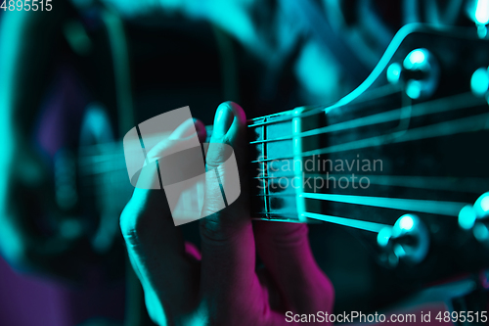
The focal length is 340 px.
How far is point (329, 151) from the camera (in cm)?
14.6
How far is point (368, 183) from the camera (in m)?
0.134
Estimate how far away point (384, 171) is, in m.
0.129
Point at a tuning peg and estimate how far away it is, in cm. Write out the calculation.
Pixel: (416, 73)
Opposite edges: (387, 74), (439, 73)
Apparent size = √((439 - 387)² + (74 - 73)²) = 52 px
True size ≈ 1.8 cm
Depth = focal length × true size / apparent size = 340 × 1.8 / 52 = 11.8 cm
